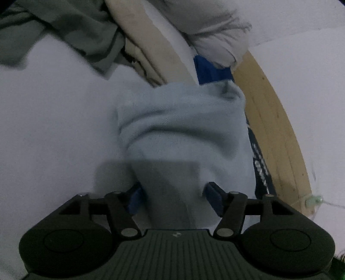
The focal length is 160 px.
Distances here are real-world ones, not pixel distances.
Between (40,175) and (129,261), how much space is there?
7.5 centimetres

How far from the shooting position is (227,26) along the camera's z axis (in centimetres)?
59.6

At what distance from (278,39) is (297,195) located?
53.17 inches

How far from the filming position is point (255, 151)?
670mm

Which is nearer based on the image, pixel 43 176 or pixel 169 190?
pixel 43 176

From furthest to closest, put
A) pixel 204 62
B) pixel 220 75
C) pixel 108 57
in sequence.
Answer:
pixel 220 75 → pixel 204 62 → pixel 108 57

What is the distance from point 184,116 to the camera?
0.417 ft

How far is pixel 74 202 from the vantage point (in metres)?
0.076

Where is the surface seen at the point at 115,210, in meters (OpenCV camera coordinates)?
(-0.032, 0.033, 0.074)

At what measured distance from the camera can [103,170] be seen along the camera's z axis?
0.119 meters

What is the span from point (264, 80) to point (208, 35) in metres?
0.607

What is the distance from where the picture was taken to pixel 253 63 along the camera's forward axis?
3.507ft

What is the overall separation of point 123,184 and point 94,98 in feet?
0.270

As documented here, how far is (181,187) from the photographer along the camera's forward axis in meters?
0.126

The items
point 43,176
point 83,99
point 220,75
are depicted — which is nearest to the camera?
point 43,176

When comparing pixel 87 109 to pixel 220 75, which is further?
pixel 220 75

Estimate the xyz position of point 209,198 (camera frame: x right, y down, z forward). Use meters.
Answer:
(0.025, 0.039, 0.119)

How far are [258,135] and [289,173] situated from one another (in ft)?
1.022

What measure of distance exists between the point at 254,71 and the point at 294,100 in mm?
387

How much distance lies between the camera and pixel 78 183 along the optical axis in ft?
0.313

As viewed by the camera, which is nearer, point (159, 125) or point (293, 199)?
point (159, 125)

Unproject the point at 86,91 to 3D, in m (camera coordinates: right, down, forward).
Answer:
(-0.080, -0.049, 0.119)

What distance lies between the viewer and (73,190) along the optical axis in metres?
0.090
